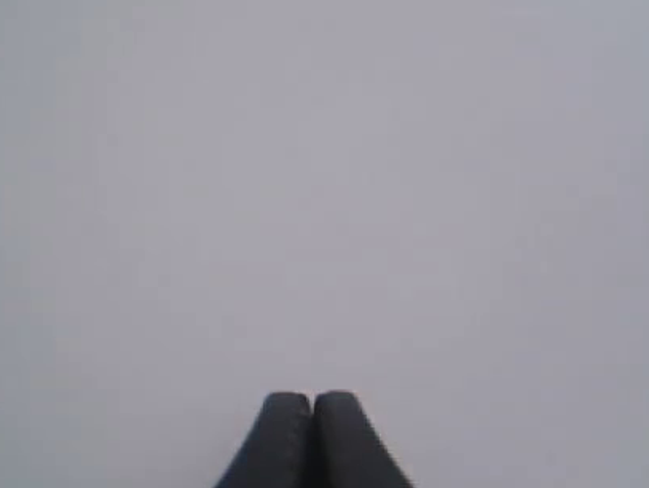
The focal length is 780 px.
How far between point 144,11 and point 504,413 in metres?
0.433

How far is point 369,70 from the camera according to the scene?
2.034 ft

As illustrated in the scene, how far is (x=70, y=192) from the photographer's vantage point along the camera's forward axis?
2.025 feet

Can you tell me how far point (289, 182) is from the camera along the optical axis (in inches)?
24.79

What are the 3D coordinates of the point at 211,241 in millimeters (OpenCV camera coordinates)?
(-92, -2, 634)

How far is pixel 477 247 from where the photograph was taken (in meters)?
0.641

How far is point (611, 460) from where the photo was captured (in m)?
0.662

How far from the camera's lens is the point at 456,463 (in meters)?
0.666

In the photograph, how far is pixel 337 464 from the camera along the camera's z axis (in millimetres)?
94

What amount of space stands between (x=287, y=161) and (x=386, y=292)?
0.440 feet

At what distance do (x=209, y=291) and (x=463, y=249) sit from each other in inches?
8.24

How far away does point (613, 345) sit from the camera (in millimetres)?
650

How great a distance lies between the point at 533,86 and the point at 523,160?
5.8 cm

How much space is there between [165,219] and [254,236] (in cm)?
7.3

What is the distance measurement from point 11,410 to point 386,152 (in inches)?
14.83

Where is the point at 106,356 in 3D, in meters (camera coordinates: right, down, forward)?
(-0.180, 0.093, 0.649)

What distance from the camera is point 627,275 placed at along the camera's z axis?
2.105 feet

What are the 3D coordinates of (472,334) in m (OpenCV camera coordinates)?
(0.122, 0.074, 0.651)
